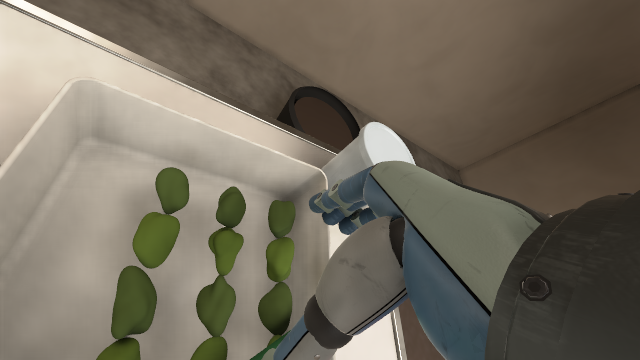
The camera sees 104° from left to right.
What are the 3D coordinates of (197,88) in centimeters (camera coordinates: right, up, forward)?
(-13.7, 10.3, 28.4)

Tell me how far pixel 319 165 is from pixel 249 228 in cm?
14.6

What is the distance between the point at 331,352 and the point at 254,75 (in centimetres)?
162.7

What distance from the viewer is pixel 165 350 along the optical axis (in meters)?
0.170

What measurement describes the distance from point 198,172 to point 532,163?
9.891 feet

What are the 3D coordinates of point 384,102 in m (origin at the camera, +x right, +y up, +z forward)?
(0.527, 0.633, 2.070)

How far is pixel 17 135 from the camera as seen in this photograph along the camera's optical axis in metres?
0.176

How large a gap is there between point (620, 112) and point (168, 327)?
3.155m

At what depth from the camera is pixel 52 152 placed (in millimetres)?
152

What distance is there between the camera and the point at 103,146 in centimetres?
20.0

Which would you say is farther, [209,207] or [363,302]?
[209,207]

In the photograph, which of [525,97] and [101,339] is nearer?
[101,339]

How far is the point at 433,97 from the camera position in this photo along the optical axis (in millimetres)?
2038

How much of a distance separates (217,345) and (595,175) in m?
2.930

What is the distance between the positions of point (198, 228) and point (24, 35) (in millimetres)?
209

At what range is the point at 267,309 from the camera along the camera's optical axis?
17.1 centimetres

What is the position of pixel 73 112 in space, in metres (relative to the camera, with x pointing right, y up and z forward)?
(-0.157, 0.043, 0.161)

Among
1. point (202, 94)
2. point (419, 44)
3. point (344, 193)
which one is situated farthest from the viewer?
point (419, 44)

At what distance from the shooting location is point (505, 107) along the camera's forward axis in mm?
2146

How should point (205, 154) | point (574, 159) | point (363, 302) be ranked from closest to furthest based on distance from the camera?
point (363, 302) < point (205, 154) < point (574, 159)

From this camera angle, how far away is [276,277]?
7.27 inches

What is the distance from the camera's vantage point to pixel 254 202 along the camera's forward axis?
26.1 centimetres
